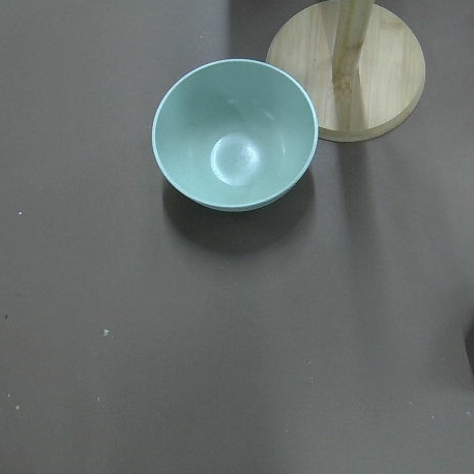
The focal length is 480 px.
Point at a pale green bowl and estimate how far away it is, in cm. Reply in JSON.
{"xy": [235, 129], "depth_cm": 43.3}
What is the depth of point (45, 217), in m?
0.43
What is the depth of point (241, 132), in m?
0.43
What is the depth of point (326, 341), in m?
0.39
